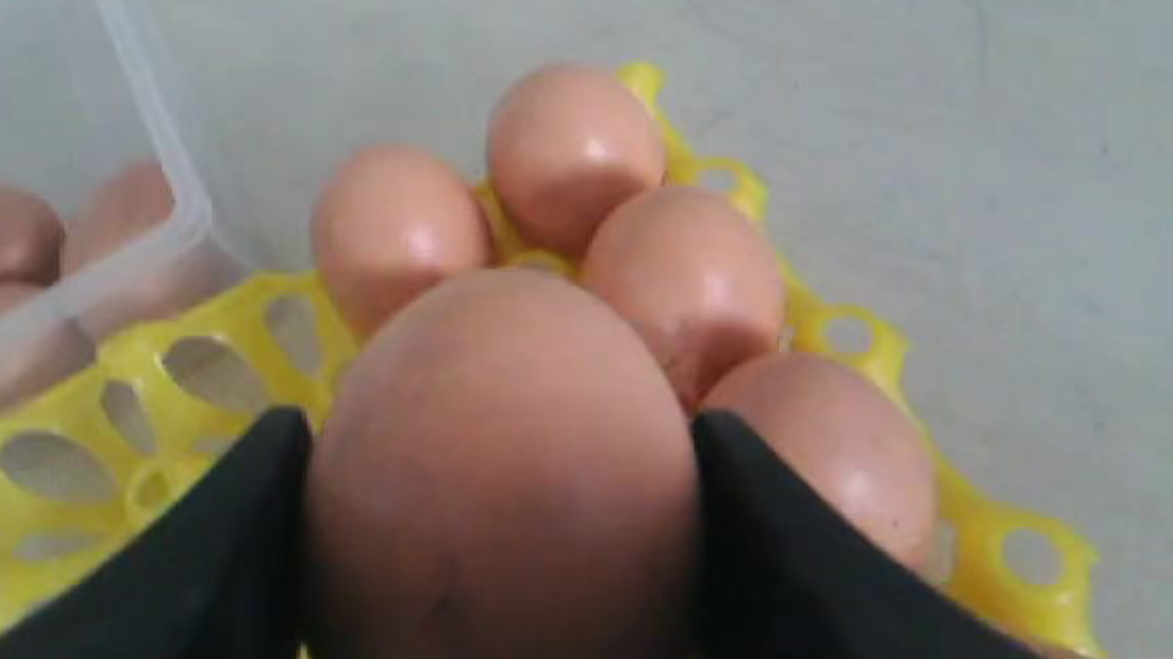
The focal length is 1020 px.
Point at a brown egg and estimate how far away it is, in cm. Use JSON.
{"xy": [502, 496], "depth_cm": 8.6}
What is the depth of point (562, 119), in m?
0.23
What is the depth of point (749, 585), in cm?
9.4
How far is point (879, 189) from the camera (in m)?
0.27
